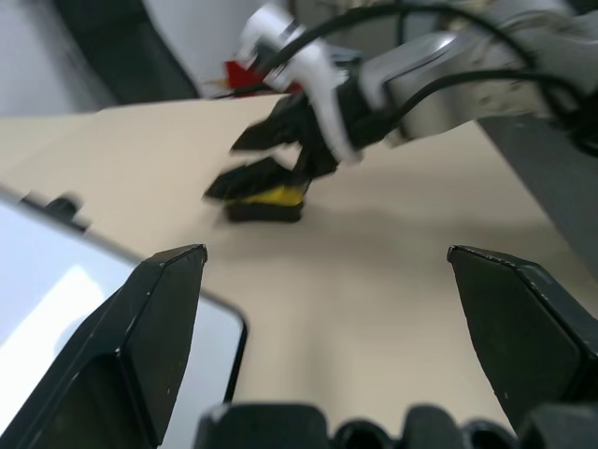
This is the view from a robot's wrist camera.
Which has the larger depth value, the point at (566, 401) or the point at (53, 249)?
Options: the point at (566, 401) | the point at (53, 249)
the point at (53, 249)
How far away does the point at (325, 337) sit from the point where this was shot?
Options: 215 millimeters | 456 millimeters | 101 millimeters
215 millimeters
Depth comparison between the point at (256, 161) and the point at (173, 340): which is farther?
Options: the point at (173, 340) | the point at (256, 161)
the point at (256, 161)
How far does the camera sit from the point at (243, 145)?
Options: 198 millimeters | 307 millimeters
307 millimeters
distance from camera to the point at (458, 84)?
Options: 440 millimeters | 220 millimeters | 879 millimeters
220 millimeters
